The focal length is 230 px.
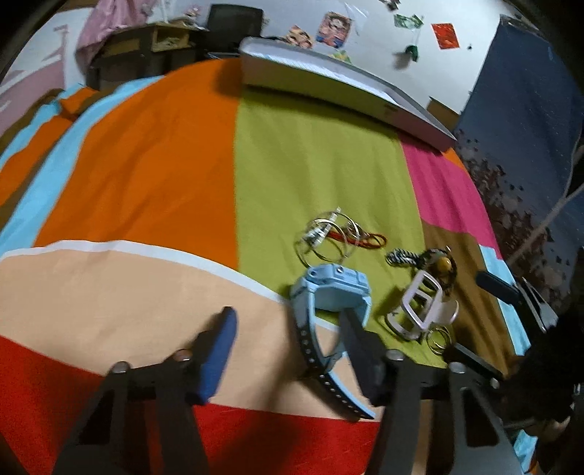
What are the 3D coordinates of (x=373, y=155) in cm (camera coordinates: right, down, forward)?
(10.0, -11.8, 23.6)

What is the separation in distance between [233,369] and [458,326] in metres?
0.23

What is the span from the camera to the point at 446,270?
0.678 feet

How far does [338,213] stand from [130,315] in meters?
0.19

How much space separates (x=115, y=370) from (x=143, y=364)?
1.19 inches

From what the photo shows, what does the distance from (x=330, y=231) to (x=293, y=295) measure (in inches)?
3.16

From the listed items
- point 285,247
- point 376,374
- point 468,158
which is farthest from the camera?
point 468,158

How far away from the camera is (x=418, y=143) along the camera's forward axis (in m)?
0.27

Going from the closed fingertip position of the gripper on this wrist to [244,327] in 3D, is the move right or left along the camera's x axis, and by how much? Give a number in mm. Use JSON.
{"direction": "left", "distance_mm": 26}

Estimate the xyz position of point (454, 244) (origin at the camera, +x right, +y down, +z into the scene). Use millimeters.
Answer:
(218, -13, 236)

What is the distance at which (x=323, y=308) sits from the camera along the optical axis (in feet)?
0.51

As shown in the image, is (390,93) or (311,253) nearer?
(311,253)

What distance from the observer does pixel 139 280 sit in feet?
0.36

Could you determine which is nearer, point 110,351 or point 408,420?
point 408,420

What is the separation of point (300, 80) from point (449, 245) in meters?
0.26

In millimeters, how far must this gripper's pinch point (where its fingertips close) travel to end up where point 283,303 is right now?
14

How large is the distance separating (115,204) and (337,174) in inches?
8.23

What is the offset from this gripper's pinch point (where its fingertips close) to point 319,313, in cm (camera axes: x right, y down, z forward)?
(2.3, 0.8, 2.7)

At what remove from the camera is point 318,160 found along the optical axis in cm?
21.6

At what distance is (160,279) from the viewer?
11.4 centimetres

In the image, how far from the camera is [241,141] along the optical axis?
0.19m

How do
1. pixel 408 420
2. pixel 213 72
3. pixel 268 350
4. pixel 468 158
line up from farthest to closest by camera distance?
pixel 468 158 → pixel 213 72 → pixel 268 350 → pixel 408 420

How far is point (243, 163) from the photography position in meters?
0.19

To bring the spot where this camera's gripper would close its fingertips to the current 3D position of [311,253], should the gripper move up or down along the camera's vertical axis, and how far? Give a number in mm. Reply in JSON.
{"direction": "up", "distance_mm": 35}

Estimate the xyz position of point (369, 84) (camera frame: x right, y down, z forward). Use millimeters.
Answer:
(183, -383, 375)

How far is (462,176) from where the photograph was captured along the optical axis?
0.31m
